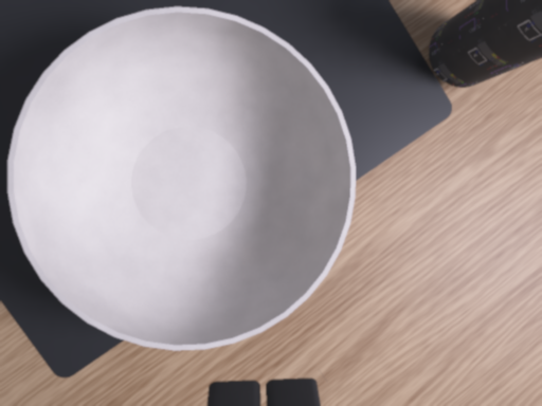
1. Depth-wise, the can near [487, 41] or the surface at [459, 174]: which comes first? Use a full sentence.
From the camera's viewpoint, the closer of the can near [487, 41] and the surface at [459, 174] is the can near [487, 41].
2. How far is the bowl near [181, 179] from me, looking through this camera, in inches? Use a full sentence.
In this image, the depth of the bowl near [181, 179] is roughly 14.3 inches.
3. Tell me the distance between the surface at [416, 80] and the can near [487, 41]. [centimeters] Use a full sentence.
The real-world distance between the surface at [416, 80] and the can near [487, 41] is approximately 7.6 centimeters.
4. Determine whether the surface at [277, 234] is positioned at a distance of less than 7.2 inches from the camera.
No.
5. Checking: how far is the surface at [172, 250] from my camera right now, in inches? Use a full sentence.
From the lens, the surface at [172, 250] is about 14.2 inches away.
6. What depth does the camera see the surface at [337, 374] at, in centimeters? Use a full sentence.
The range from the camera to the surface at [337, 374] is 38.6 centimeters.
